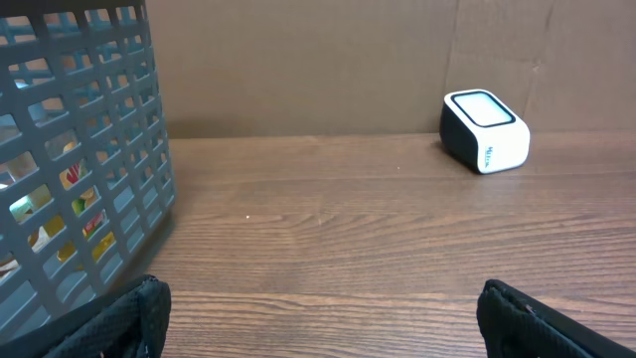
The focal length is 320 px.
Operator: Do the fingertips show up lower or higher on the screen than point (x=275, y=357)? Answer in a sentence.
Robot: The fingertips are higher in the image.
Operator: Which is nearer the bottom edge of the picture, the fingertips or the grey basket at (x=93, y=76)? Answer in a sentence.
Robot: The fingertips are nearer the bottom of the picture than the grey basket at (x=93, y=76).
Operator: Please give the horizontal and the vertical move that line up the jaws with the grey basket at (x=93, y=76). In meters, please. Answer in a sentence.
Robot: In the wrist camera view, aligning the jaws with the grey basket at (x=93, y=76) takes a move of 0.17 m to the left and 0.04 m up.
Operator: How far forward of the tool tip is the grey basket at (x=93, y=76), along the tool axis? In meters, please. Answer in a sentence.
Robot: The axial distance from the jaws to the grey basket at (x=93, y=76) is 0.17 m.
